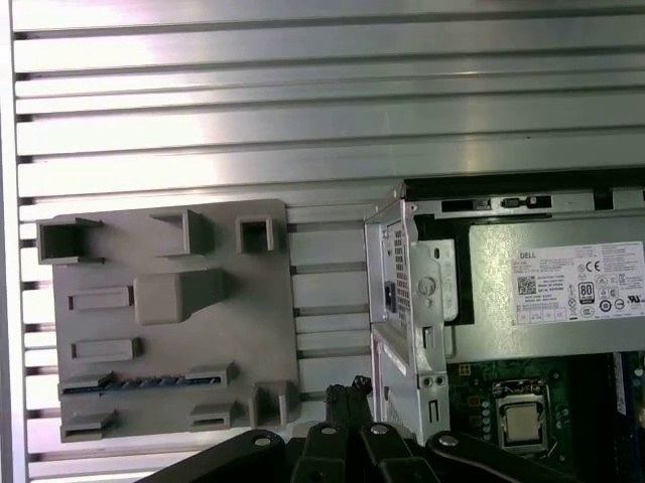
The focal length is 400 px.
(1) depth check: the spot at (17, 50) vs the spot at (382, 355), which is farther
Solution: the spot at (17, 50)
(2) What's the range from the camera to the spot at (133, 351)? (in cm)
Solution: 35.4 centimetres
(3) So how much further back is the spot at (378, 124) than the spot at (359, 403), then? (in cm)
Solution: 23.7 centimetres
